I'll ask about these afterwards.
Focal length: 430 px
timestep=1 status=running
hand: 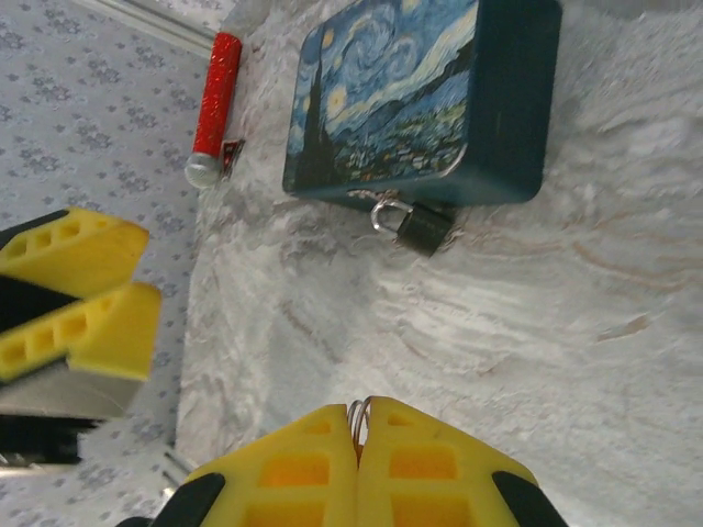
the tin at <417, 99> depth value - 0.225 meters
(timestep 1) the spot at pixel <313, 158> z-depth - 0.300 meters
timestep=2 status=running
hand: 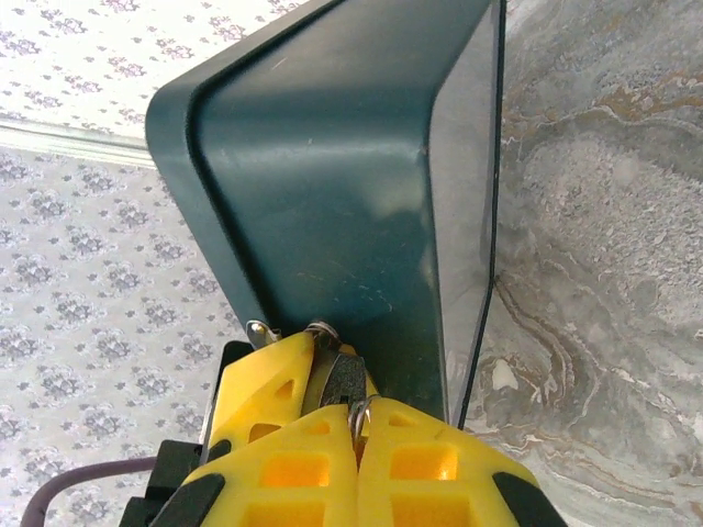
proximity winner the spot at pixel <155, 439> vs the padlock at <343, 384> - the padlock at <343, 384>
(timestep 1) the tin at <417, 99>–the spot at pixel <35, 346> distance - 0.196 meters
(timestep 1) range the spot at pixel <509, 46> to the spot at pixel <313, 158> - 0.142 meters
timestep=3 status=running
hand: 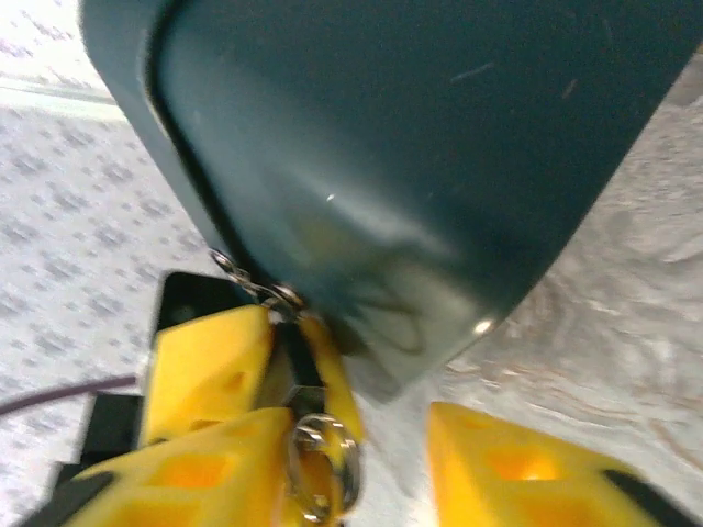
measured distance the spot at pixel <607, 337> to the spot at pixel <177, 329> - 0.167 meters
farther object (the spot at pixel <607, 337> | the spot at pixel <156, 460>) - the spot at pixel <607, 337>
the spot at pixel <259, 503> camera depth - 0.072 meters
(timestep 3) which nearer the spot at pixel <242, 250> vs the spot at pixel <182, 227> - the spot at pixel <242, 250>
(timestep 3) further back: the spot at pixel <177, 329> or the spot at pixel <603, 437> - the spot at pixel <603, 437>
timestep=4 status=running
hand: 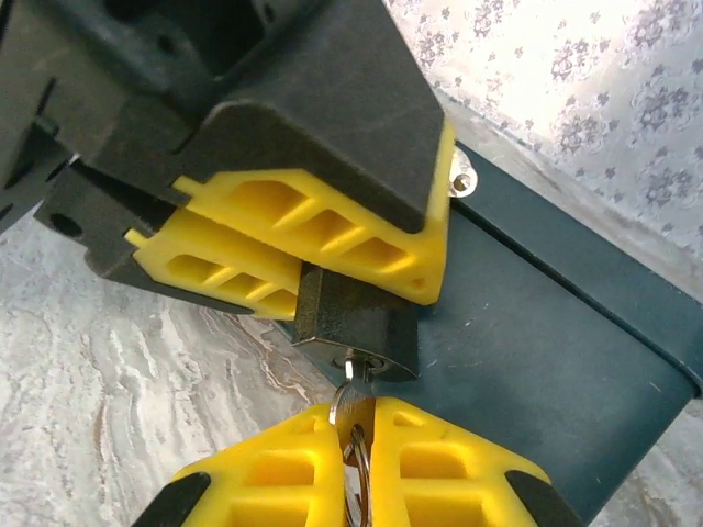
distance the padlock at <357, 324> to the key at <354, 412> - 0.018 meters
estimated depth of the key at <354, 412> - 0.086 meters
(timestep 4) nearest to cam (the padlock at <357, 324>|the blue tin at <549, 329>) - the padlock
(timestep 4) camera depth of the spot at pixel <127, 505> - 0.158 meters
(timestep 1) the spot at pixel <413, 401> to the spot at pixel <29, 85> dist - 0.713 meters
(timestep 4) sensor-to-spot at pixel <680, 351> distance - 0.104 meters
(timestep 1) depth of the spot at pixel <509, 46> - 0.214 meters
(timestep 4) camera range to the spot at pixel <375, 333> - 0.088 meters
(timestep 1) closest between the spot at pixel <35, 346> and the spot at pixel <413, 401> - the spot at pixel <35, 346>
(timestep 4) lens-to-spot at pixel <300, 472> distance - 0.073 meters
